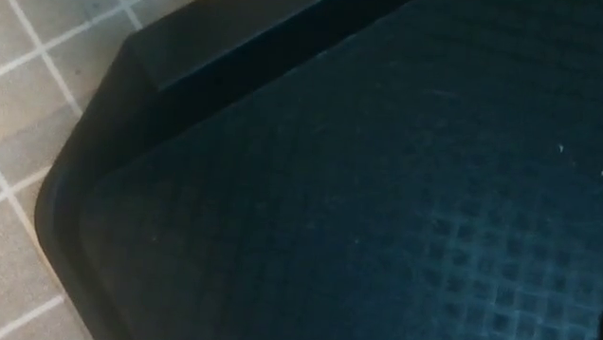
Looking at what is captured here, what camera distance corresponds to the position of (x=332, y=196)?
0.355 metres

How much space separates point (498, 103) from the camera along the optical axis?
362 mm

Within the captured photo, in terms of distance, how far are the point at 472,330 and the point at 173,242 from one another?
126 mm

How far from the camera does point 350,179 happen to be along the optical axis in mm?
356

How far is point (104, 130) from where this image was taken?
0.345 m

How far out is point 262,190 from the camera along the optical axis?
35.6 centimetres

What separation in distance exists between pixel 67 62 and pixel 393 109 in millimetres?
139

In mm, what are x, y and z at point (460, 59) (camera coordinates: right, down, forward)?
(68, -48, 366)

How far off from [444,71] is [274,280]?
114 millimetres

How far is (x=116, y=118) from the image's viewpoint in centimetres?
34.4

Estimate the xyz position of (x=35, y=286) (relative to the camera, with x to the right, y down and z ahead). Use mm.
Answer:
(-106, 46, 352)

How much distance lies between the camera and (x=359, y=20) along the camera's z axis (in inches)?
14.29

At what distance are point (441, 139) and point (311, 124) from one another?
0.181 ft

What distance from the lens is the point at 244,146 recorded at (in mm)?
359

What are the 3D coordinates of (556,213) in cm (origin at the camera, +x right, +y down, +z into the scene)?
(10.6, 1.8, 35.4)

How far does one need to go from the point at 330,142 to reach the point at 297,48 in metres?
0.042

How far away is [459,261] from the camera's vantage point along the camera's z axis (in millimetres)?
351
